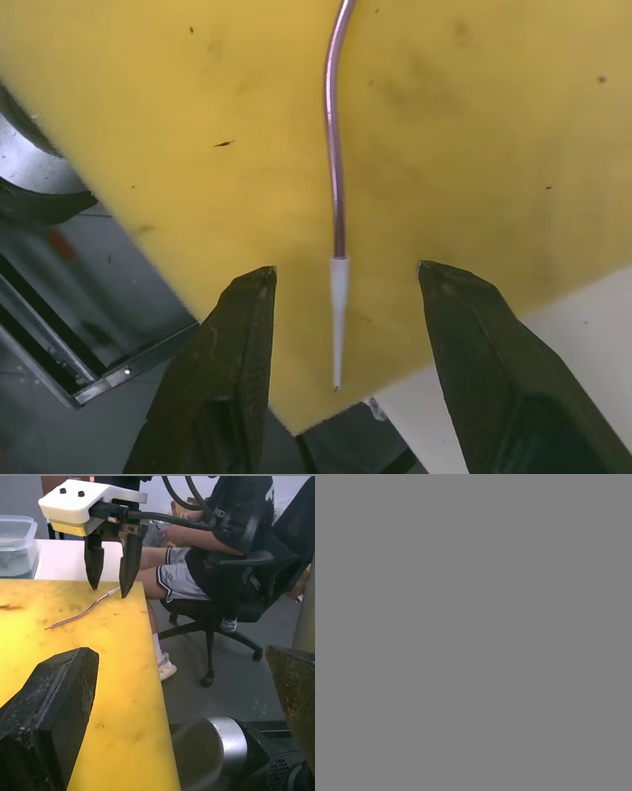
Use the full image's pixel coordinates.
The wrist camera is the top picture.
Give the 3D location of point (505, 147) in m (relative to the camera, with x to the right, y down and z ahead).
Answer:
(0.048, -0.022, 0.096)

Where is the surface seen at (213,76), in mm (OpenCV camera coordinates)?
(-24, -38, 92)

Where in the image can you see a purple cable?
(336, 149)

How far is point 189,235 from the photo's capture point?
0.103 meters

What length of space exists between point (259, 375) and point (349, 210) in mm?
44

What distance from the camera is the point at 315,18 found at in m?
0.087

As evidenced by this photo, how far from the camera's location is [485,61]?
0.090m

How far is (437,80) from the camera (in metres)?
0.091

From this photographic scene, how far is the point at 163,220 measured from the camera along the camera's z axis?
0.336 feet

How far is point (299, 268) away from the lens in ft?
0.342

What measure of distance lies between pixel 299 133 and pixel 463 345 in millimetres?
60

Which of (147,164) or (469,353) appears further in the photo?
(147,164)

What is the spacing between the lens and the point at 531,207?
10.1 cm

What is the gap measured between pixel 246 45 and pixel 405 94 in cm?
3.9

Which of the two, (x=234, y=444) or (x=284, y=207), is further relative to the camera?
(x=284, y=207)

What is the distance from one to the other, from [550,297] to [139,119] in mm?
121

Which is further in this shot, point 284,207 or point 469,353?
point 284,207

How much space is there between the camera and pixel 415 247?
0.321 feet
